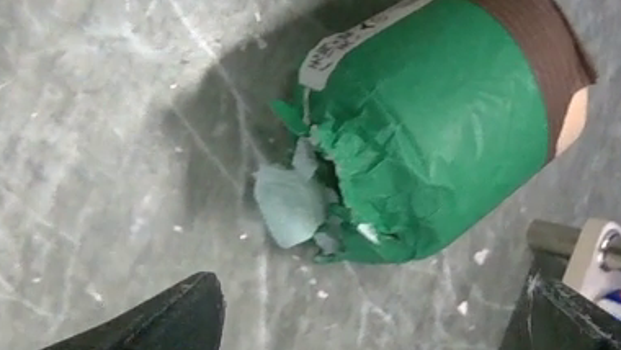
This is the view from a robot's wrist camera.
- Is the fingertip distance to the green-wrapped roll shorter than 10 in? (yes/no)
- yes
